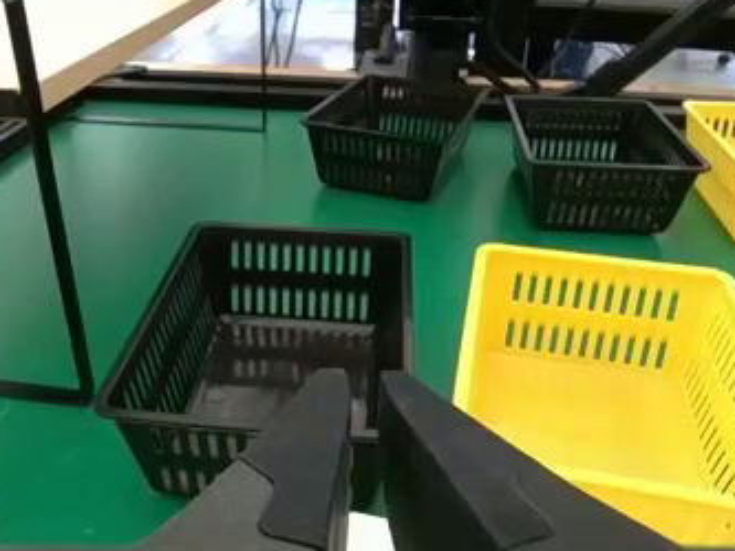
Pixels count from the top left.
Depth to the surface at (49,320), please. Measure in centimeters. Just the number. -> 38.6
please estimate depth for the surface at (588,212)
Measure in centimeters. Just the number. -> 50.6
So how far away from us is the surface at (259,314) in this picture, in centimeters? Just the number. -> 39.5
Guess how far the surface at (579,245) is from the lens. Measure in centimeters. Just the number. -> 49.8
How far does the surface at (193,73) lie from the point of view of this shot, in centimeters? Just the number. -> 78.9
